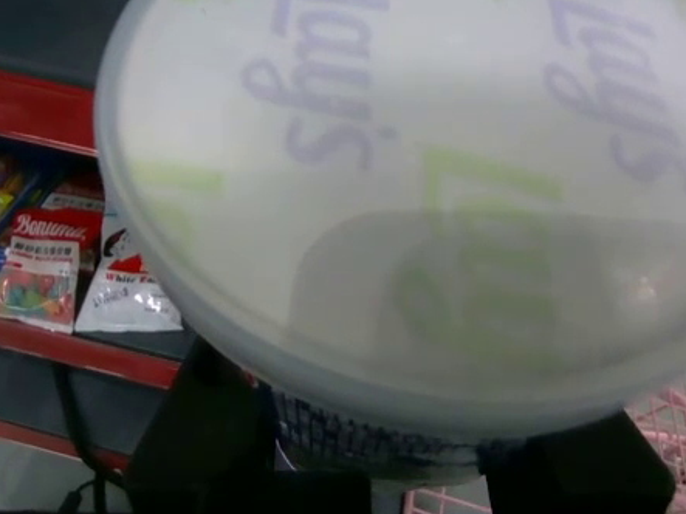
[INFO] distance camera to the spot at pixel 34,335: 25.2 in.
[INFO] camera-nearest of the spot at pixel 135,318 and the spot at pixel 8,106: The spot at pixel 8,106.
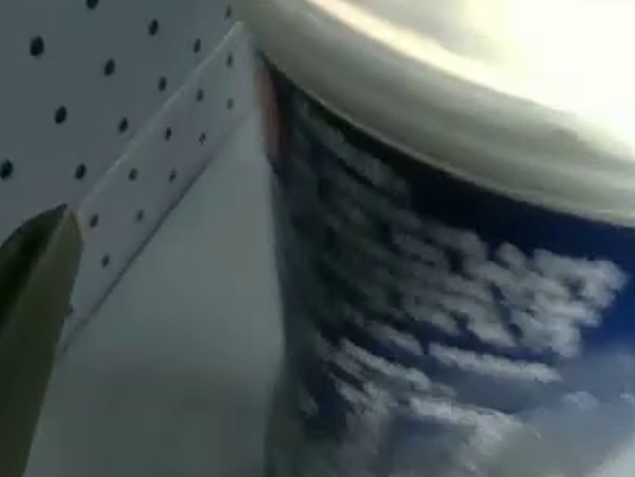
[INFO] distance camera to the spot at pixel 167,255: 11.0 in.
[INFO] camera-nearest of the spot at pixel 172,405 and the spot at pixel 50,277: The spot at pixel 50,277.
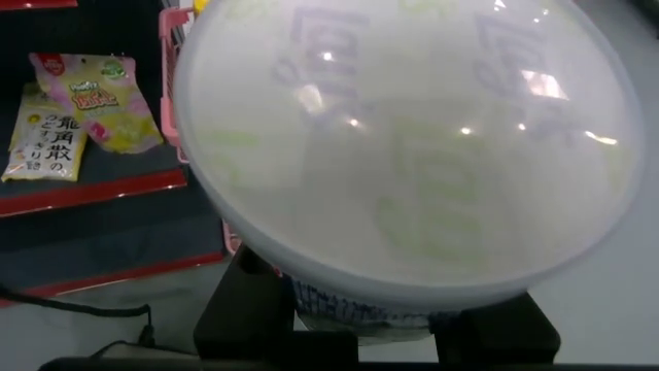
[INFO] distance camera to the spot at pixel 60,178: 26.1 in.
